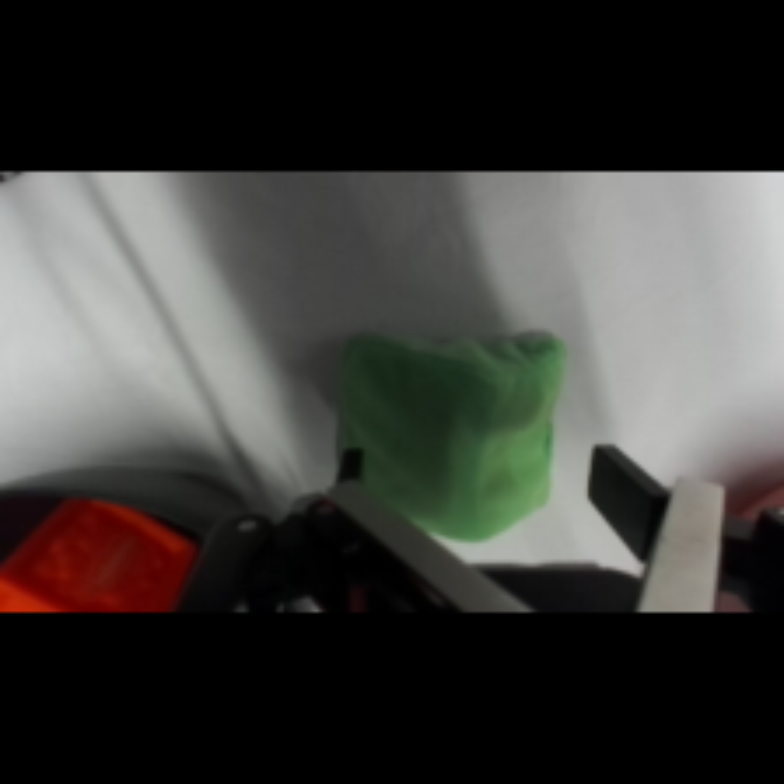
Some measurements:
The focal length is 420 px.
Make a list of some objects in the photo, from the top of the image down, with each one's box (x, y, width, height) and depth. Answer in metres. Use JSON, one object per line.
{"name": "green bean bag", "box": [340, 332, 227, 210], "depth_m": 0.151}
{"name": "orange plastic object", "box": [0, 500, 196, 112], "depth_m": 0.158}

